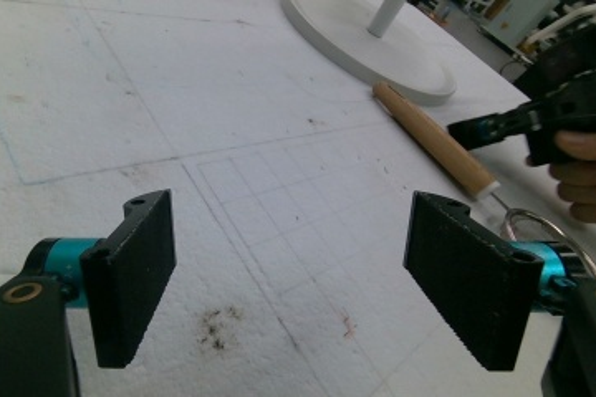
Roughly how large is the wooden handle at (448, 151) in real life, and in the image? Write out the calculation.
Real size ~ 12.2 cm
Edge pixels: (379, 82), (489, 192)
Apparent size = sqrt((489 - 379)**2 + (192 - 82)**2) = 156 px
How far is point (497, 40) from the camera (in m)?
3.362
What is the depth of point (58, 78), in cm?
17.2
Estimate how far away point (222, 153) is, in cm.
18.5
